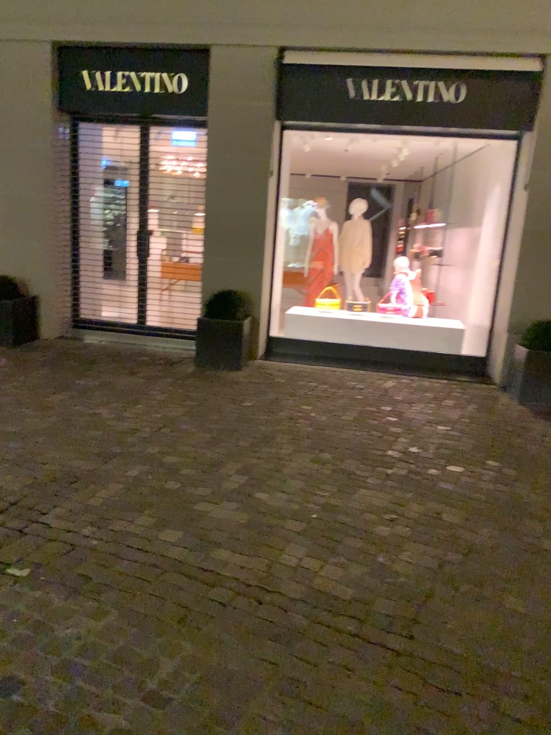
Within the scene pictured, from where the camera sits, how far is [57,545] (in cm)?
268

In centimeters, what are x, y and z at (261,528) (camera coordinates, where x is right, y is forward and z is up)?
(-6, 296, -82)

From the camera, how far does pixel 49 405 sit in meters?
4.56

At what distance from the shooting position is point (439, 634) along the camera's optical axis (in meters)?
2.25

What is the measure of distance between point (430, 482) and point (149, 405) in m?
2.21

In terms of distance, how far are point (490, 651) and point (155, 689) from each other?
1178mm

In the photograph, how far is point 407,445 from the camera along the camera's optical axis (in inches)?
165

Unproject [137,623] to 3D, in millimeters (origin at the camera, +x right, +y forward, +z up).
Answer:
(-487, 2176, -940)

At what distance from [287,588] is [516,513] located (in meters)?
1.46

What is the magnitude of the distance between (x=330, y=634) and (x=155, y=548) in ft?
2.97

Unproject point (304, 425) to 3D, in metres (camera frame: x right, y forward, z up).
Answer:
(0.22, 4.47, -0.48)

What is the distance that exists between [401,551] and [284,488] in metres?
0.81

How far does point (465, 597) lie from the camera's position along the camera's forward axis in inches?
98.3

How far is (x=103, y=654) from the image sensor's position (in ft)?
6.55

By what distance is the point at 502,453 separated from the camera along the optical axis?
13.5 feet

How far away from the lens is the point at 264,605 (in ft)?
7.70

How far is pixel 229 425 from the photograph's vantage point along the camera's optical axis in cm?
437

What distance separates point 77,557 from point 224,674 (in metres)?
0.96
